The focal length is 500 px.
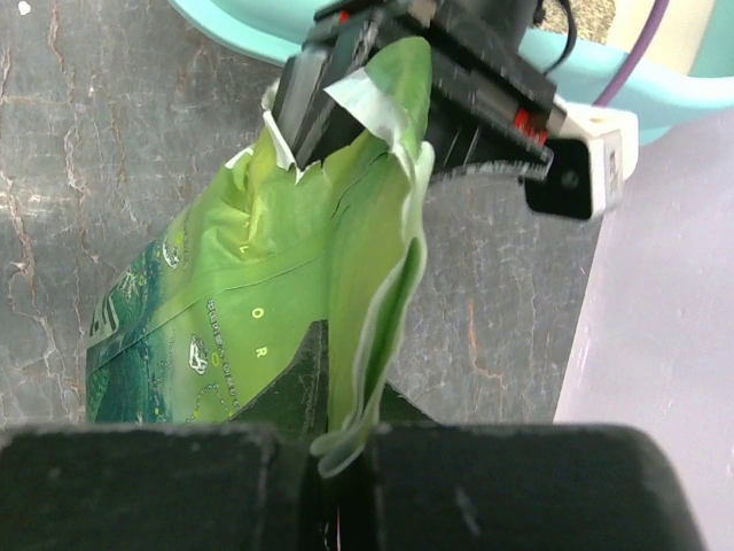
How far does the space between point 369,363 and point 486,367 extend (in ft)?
1.533

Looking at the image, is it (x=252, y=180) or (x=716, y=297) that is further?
(x=716, y=297)

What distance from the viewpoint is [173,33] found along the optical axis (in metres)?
0.324

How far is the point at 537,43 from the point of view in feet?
0.915

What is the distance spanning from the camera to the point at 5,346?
318 mm

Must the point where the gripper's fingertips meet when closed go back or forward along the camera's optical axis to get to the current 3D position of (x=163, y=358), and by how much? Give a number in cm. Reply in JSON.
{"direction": "forward", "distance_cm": 3.4}

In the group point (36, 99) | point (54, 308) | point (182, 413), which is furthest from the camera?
point (54, 308)

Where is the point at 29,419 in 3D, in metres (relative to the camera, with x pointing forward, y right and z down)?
(0.335, -0.240, 0.102)

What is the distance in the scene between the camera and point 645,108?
351 millimetres

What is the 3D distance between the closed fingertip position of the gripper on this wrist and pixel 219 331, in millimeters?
44

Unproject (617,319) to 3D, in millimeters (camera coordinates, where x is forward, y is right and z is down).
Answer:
(562, 277, 49)

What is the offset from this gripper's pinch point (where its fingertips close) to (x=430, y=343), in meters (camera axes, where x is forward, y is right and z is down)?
(0.342, 0.073, 0.049)

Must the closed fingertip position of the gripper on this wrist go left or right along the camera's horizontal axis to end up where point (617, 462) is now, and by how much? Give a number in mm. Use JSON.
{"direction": "right", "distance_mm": 27}

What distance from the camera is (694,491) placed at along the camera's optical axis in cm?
48.5

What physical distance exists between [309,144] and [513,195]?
1.209ft

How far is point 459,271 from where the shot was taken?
1.596 feet

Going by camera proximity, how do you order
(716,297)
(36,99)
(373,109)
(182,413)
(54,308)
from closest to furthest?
(373,109) → (182,413) → (36,99) → (54,308) → (716,297)

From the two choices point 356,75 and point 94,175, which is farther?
point 94,175

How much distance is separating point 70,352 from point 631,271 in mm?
544

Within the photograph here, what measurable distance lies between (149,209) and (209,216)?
0.187m

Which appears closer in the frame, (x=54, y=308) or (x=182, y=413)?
(x=182, y=413)

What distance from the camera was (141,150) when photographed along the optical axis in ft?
1.087

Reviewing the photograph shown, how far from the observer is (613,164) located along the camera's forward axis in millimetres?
237

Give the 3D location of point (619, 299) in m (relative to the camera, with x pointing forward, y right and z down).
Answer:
(0.562, 0.279, 0.026)

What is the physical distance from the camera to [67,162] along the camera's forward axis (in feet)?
1.022

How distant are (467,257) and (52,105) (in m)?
0.362
